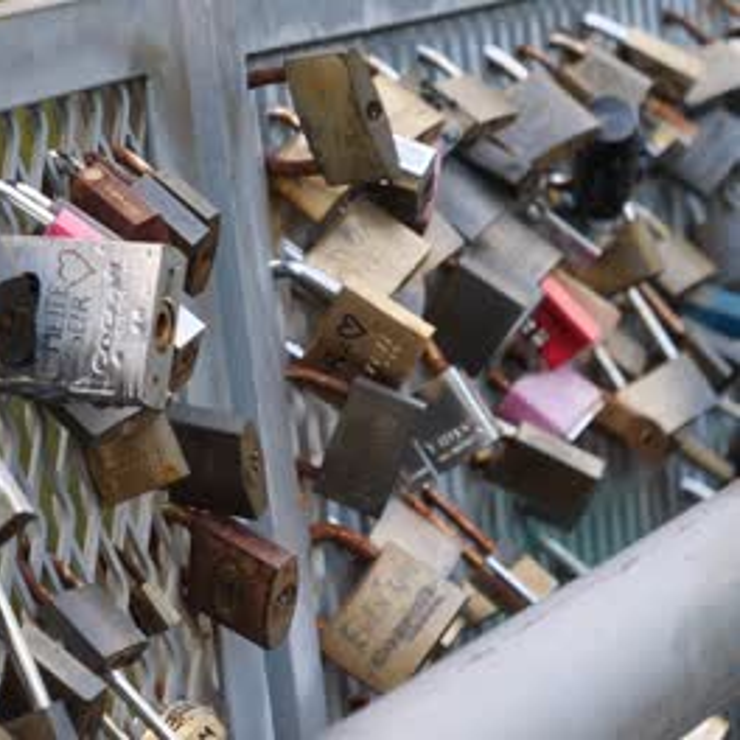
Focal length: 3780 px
Seen from the camera, the lock shackle at (12, 197) lies at a depth of 4 ft.
